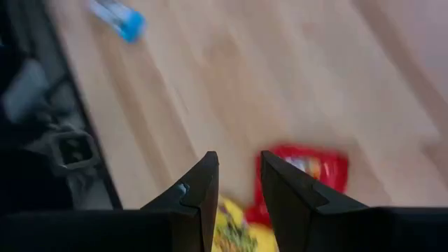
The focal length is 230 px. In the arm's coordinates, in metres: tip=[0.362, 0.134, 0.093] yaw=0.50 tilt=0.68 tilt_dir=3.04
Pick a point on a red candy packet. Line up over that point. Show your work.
Red candy packet: at (316, 168)
Spot straight below the gripper: (295, 148)
Offset right in the image ~ 0.017 m
Offset up in the image ~ -0.014 m
Image right, in the arm's axes = (cos(yaw), sin(yaw)) = (cos(0.50), sin(0.50)) = (0.878, 0.479)
Image up, in the arm's axes = (-sin(yaw), cos(yaw)) = (-0.479, 0.878)
Move = offset right * image right + offset up * image up = 0.017 * (0.878, 0.479) + (-0.014) * (-0.479, 0.878) = (0.022, -0.004) m
Goal = tip + move = (0.362, 0.134) + (0.022, -0.004) = (0.384, 0.130) m
Length of the move = sqrt(0.022**2 + (-0.004)**2) = 0.022 m
Already lined up (within 0.02 m)? 0.022 >= 0.02, so no
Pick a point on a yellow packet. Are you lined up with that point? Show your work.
Yellow packet: at (234, 231)
Spot straight below the gripper: (295, 148)
Offset right in the image ~ -0.050 m
Offset up in the image ~ -0.075 m
Image right, in the arm's axes = (cos(yaw), sin(yaw)) = (cos(0.50), sin(0.50)) = (0.878, 0.479)
Image up, in the arm's axes = (-sin(yaw), cos(yaw)) = (-0.479, 0.878)
Move = offset right * image right + offset up * image up = -0.050 * (0.878, 0.479) + (-0.075) * (-0.479, 0.878) = (-0.008, -0.090) m
Goal = tip + move = (0.362, 0.134) + (-0.008, -0.090) = (0.354, 0.044) m
Length of the move = sqrt((-0.008)**2 + (-0.090)**2) = 0.090 m
Lined up (within 0.02 m)? 0.090 >= 0.02, so no
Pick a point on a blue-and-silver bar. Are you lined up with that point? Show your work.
Blue-and-silver bar: at (120, 17)
Spot straight below the gripper: (295, 148)
Offset right in the image ~ -0.192 m
Offset up in the image ~ 0.145 m
Image right, in the arm's axes = (cos(yaw), sin(yaw)) = (cos(0.50), sin(0.50)) = (0.878, 0.479)
Image up, in the arm's axes = (-sin(yaw), cos(yaw)) = (-0.479, 0.878)
Move = offset right * image right + offset up * image up = -0.192 * (0.878, 0.479) + 0.145 * (-0.479, 0.878) = (-0.238, 0.035) m
Goal = tip + move = (0.362, 0.134) + (-0.238, 0.035) = (0.124, 0.169) m
Length of the move = sqrt((-0.238)**2 + 0.035**2) = 0.241 m
Lined up (within 0.02 m)? 0.241 >= 0.02, so no
